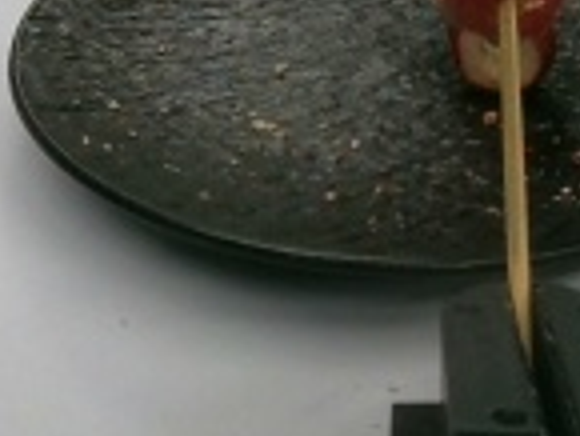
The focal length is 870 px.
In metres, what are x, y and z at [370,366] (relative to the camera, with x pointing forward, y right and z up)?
(0.185, 0.017, -0.032)

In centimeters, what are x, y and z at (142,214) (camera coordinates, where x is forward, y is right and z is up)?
(19.3, -3.0, 0.0)

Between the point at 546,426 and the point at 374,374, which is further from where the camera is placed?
the point at 374,374

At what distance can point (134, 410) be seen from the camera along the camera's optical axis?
0.179 meters

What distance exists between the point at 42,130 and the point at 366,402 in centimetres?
10.0

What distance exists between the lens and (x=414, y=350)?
188 millimetres

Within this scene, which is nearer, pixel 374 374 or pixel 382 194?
pixel 374 374

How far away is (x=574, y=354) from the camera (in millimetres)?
87

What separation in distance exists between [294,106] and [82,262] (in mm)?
72

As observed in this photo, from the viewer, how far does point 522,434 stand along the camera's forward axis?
0.075 metres

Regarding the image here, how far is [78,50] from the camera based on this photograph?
0.253 m

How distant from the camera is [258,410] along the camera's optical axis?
0.581ft

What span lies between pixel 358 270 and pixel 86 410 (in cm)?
6.1

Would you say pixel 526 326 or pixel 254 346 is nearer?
pixel 526 326

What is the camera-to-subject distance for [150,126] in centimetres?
23.2

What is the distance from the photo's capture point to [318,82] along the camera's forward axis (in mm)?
257

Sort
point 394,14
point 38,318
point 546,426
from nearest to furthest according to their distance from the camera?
point 546,426, point 38,318, point 394,14

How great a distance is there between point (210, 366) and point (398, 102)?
100mm

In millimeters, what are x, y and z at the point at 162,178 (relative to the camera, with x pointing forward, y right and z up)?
(208, -28, 9)

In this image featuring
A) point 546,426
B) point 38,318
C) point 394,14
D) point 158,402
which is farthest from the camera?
point 394,14

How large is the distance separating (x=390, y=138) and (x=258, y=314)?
0.216 feet

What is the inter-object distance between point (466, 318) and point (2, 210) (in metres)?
0.161

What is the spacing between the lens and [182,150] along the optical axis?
224 mm
